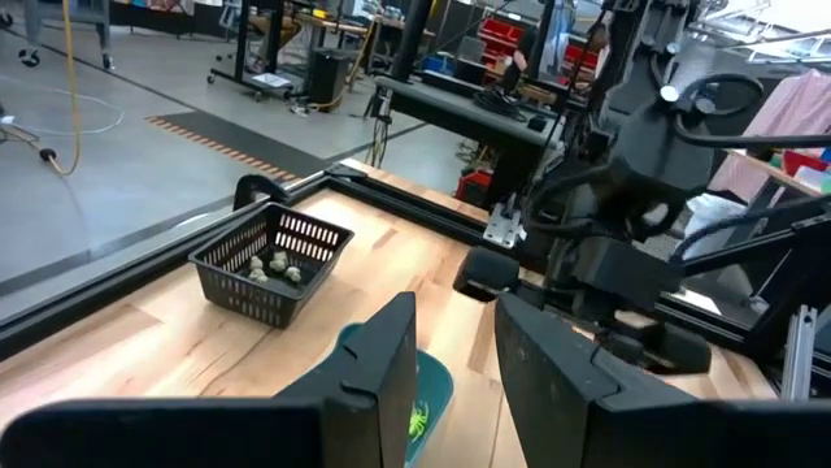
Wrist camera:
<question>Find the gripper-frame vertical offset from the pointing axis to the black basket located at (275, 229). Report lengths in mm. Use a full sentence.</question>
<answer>The up/down move of the end effector in its own frame that lines it up with the black basket located at (275, 229) is 109mm down.</answer>
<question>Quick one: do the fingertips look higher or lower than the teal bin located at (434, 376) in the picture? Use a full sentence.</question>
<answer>The fingertips are higher in the picture.</answer>
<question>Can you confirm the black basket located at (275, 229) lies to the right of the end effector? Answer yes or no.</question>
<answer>no</answer>
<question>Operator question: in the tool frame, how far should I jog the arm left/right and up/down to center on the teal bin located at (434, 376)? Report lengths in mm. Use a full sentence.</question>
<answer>To line the gripper up with the teal bin located at (434, 376) in its own frame, it should move 1mm right and 165mm down.</answer>
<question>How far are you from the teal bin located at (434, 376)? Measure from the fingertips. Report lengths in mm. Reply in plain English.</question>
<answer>Straight-line range from the fingertips to the teal bin located at (434, 376): 247mm.</answer>
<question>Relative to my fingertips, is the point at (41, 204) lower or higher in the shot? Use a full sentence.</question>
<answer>The point at (41, 204) is higher in the shot.</answer>
